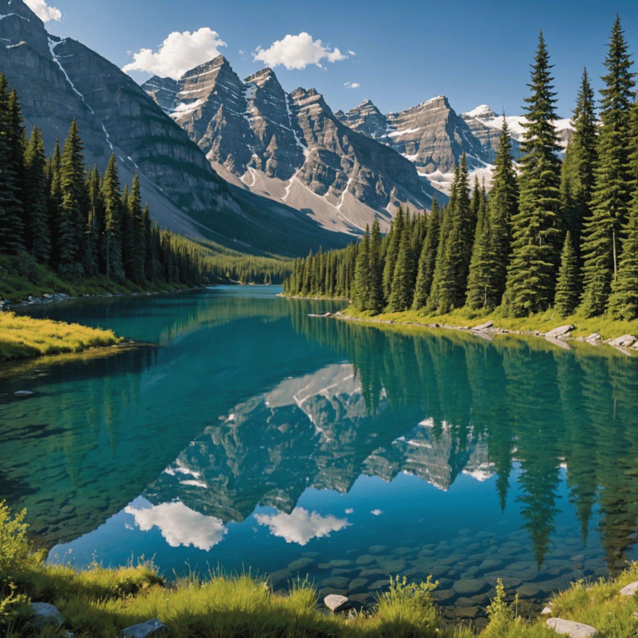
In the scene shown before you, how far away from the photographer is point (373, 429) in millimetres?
20562

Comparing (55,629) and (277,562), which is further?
(277,562)

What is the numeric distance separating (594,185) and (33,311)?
6630 centimetres

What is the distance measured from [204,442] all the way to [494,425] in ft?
41.8

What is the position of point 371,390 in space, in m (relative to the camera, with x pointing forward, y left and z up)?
(28.25, -3.27, -4.42)

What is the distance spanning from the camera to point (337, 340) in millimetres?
52125

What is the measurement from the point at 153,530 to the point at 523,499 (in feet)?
33.6

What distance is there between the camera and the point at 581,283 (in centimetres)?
5212

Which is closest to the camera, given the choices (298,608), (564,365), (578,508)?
(298,608)

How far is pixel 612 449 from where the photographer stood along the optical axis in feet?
55.9

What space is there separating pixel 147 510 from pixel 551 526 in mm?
10479

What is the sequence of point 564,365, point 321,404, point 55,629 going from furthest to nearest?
point 564,365 > point 321,404 > point 55,629

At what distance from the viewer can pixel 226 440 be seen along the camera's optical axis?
18203mm

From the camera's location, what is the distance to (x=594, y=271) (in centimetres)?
4884

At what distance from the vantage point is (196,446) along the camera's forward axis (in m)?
17.1

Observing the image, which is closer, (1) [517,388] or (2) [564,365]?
(1) [517,388]

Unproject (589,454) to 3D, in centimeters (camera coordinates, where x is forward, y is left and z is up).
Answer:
(1666, -983, -493)

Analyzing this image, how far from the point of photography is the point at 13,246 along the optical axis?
66750 mm

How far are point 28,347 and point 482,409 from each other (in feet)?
96.4

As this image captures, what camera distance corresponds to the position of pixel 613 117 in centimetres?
5122

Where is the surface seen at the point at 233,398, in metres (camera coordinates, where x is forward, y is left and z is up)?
(24.95, 4.65, -4.36)

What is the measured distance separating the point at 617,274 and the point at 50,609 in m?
53.0
